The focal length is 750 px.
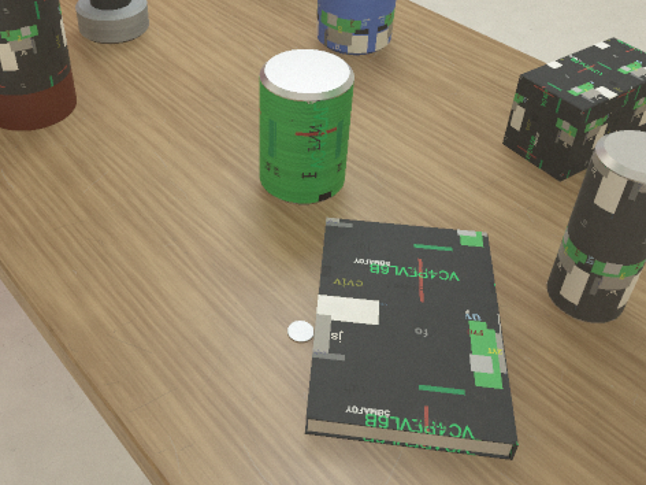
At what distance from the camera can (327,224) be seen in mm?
585

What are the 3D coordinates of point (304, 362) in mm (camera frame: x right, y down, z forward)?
(-13, 80, 510)

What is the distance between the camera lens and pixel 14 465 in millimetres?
1226

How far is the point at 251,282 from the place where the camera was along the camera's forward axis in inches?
21.98

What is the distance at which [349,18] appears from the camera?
77.4cm

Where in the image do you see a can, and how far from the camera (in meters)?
(615, 224), 0.485 meters

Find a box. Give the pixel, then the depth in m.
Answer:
(585, 104), 0.620 m

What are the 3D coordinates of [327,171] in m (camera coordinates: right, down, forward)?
(0.004, -0.057, 0.604)

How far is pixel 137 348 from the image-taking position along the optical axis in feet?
1.67

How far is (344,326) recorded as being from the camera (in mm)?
512

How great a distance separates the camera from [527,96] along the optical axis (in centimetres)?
65.4

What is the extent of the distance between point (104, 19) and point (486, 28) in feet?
6.09

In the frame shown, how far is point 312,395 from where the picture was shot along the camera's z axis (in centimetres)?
47.1

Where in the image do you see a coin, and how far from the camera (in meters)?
[300, 332], 0.525 meters
